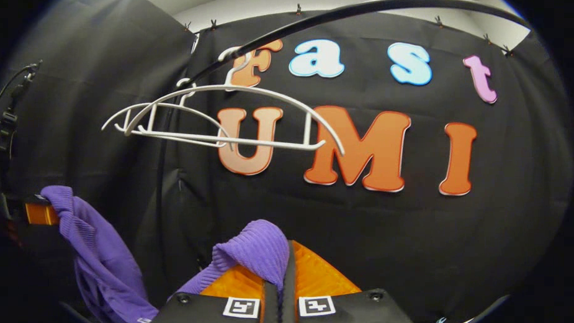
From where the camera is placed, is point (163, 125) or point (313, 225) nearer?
point (313, 225)

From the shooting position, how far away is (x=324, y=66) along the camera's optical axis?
776 millimetres

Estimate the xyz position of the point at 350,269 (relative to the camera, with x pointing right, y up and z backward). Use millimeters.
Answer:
(257, -489, -656)

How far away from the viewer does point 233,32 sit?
960 millimetres

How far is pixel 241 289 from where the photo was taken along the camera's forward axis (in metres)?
0.075

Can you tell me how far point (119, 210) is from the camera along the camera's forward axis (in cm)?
67.3

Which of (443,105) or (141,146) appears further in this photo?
(141,146)

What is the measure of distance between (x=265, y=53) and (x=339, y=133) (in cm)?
60.7

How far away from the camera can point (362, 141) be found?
68.7cm

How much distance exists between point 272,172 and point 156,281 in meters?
0.986

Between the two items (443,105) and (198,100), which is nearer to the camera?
(443,105)

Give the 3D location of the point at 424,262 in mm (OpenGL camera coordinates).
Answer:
(548, -453, -550)

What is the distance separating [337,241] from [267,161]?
18.22 inches

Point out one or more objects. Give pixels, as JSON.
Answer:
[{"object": "dark rail", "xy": [375, 6]}]

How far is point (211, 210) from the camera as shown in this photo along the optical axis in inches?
37.06

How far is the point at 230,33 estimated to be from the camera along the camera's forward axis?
96.8cm

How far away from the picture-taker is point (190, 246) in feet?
3.052

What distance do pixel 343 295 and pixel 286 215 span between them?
734 millimetres
